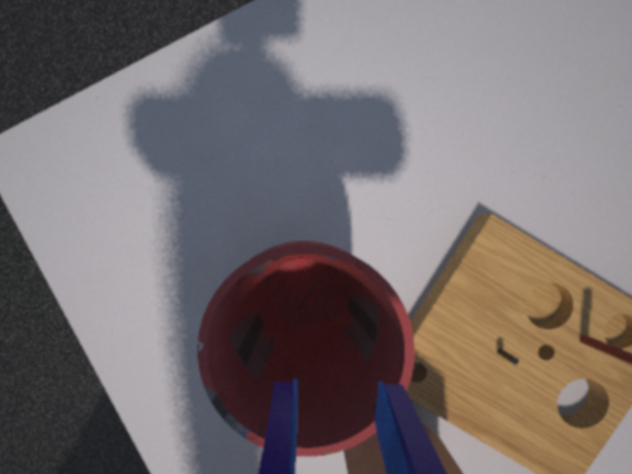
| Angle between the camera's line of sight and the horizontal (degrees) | 86 |
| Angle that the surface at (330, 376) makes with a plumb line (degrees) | 5 |
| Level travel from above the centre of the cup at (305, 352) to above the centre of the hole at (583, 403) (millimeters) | 196 |
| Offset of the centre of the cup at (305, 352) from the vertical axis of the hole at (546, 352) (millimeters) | 161 |
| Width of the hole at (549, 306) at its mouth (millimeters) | 31 |
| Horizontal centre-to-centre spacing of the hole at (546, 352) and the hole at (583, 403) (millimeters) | 42 |
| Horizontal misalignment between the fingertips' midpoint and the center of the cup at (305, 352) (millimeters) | 9 |
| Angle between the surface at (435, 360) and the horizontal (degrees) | 0 |
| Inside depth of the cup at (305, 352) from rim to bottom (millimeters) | 113 |
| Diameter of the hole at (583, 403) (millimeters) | 33 |
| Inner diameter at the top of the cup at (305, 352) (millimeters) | 73 |
